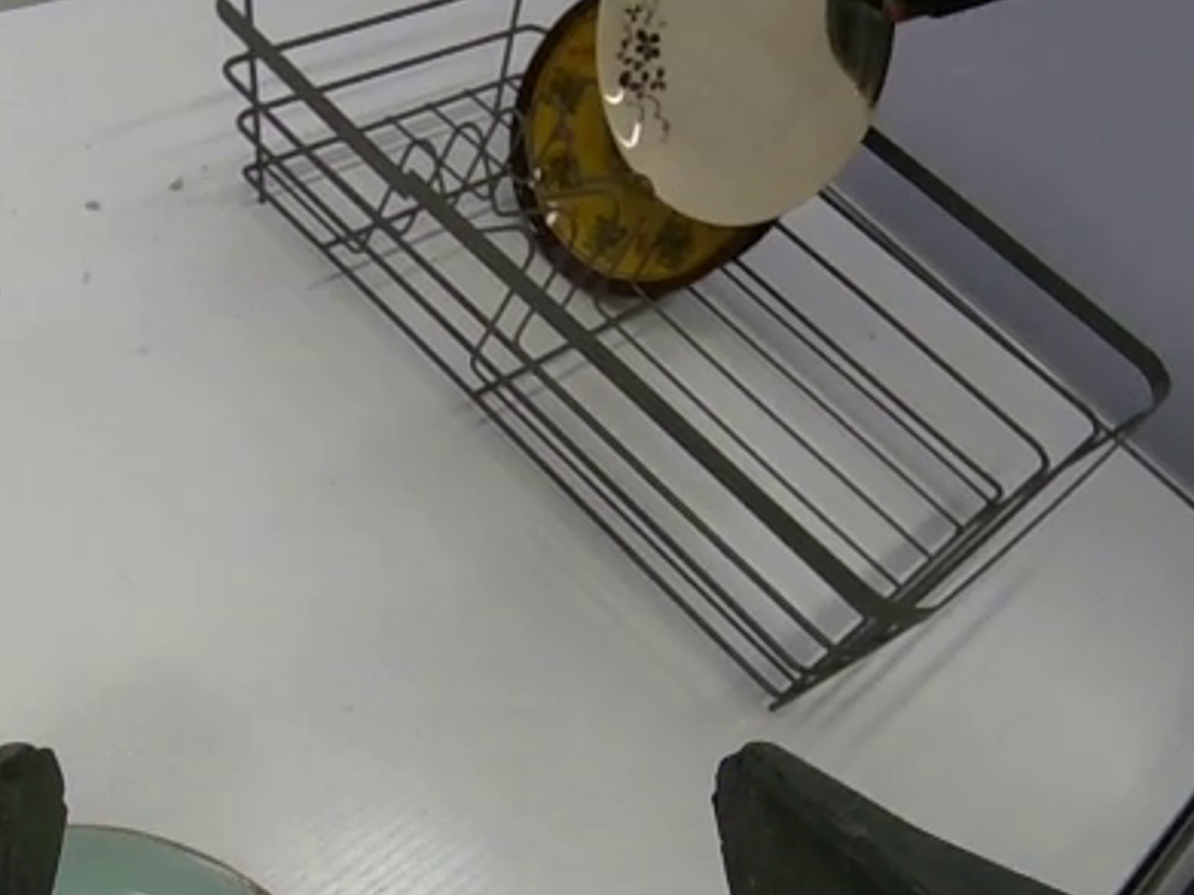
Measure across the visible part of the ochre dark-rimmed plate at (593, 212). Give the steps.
Real size: about 14.2 cm
Opposite edges: (528, 66), (689, 281)
Size in pixels = sqrt((689 - 528)^2 + (281 - 66)^2) = 269 px
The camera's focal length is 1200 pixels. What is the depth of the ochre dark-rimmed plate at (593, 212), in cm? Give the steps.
Distance from the camera = focal length * real size / size in pixels = 1200 * 14.2 / 269 = 63.3 cm
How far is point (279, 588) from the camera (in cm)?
48.9
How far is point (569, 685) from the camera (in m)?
0.500
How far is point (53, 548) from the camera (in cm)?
47.1
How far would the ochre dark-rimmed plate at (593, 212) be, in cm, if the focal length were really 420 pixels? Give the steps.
Distance from the camera = focal length * real size / size in pixels = 420 * 14.2 / 269 = 22.2 cm
